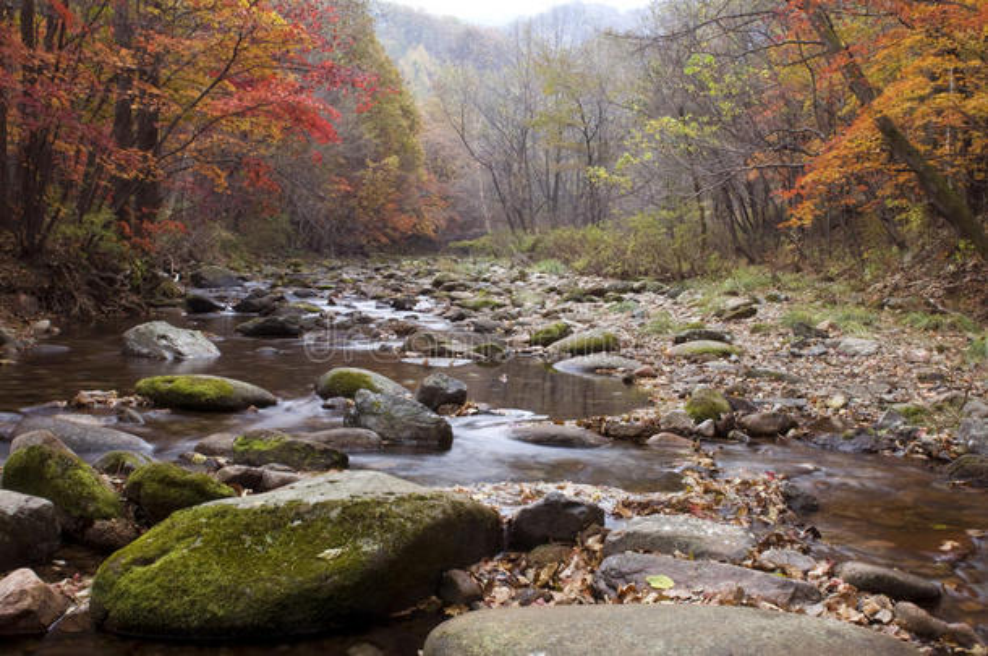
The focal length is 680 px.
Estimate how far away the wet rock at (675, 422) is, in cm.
596.9
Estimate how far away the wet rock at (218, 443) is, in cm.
504.3
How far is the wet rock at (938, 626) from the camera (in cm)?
276.2
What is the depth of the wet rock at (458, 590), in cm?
308.6
